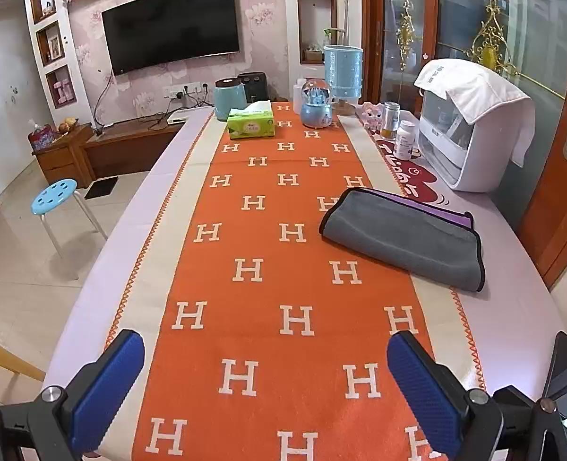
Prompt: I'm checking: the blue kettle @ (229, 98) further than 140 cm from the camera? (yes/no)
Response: no

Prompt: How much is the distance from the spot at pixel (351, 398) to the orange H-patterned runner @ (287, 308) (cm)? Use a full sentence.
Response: Taking depth into account, the spot at pixel (351, 398) and the orange H-patterned runner @ (287, 308) are 15.1 cm apart.

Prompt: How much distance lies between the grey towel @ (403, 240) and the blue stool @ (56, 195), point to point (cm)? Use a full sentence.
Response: The blue stool @ (56, 195) lies at a distance from the grey towel @ (403, 240) of about 159.9 cm.

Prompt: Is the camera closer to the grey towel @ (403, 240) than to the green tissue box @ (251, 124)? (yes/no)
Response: yes

